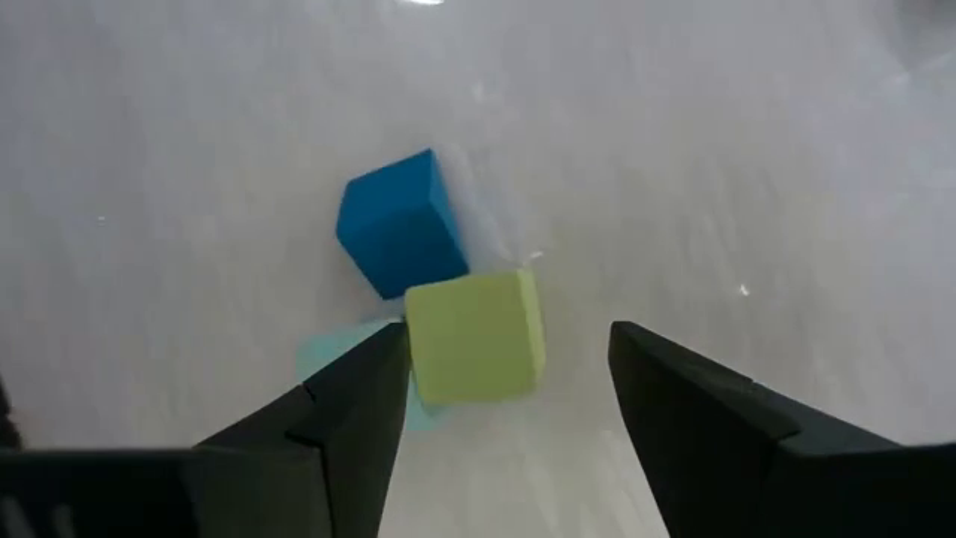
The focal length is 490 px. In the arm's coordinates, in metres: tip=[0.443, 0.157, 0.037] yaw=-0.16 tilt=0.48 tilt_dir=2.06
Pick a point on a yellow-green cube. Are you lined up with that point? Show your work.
Yellow-green cube: at (474, 336)
Where the gripper would land: (526, 349)
Error right in the image ≈ -0.013 m
Error up in the image ≈ 0.003 m
Image right, in the arm's axes = (cos(yaw), sin(yaw)) = (cos(-0.16), sin(-0.16)) = (0.987, -0.159)
Image up, in the arm's axes = (-sin(yaw), cos(yaw)) = (0.159, 0.987)
Move = error right · image right + error up · image up = -0.013 · (0.987, -0.159) + 0.003 · (0.159, 0.987) = (-0.012, 0.005) m
Goal = tip + move = (0.443, 0.157) + (-0.012, 0.005) = (0.431, 0.162) m
Distance to move = √((-0.012)² + 0.005²) = 0.013 m
Lined up (within 0.02 m)? 0.013 < 0.02, so yes
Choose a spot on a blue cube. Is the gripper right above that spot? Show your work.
Blue cube: at (396, 223)
Where the gripper would land: (526, 349)
Error right in the image ≈ -0.040 m
Error up in the image ≈ 0.032 m
Image right, in the arm's axes = (cos(yaw), sin(yaw)) = (cos(-0.16), sin(-0.16)) = (0.987, -0.159)
Image up, in the arm's axes = (-sin(yaw), cos(yaw)) = (0.159, 0.987)
Move = error right · image right + error up · image up = -0.040 · (0.987, -0.159) + 0.032 · (0.159, 0.987) = (-0.034, 0.038) m
Goal = tip + move = (0.443, 0.157) + (-0.034, 0.038) = (0.409, 0.195) m
Distance to move = √((-0.034)² + 0.038²) = 0.051 m
Lined up (within 0.02 m)? 0.051 ≥ 0.02, so no
